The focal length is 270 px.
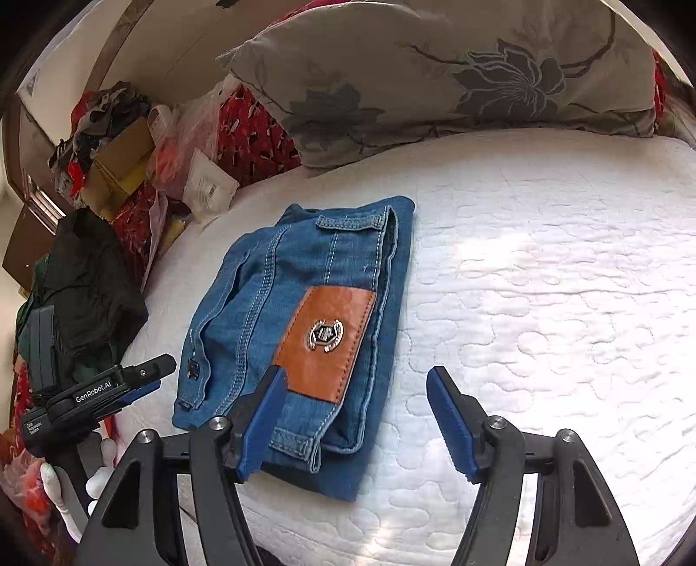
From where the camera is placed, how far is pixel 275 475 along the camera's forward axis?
16.8 cm

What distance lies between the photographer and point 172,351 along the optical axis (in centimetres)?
32.9

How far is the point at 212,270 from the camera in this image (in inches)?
15.16

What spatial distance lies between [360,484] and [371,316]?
11.7cm

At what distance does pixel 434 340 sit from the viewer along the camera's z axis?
0.178 meters

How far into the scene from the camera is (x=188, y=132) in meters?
0.490

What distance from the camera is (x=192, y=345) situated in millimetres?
212

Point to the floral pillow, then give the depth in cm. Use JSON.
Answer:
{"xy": [435, 78], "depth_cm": 23.8}

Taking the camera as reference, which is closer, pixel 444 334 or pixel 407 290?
pixel 444 334

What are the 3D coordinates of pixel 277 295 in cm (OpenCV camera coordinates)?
(-6.0, -0.3, 20.1)

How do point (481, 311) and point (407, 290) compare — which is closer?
point (481, 311)

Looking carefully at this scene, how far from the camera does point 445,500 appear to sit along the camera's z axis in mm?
124

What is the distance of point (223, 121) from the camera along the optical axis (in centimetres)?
44.4

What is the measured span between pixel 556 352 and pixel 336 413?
0.146 metres

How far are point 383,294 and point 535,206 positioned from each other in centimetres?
16.7

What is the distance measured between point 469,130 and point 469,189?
0.504 ft

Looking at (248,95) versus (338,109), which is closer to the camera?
(338,109)

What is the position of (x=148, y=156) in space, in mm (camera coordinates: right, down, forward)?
(-719, -494, 619)
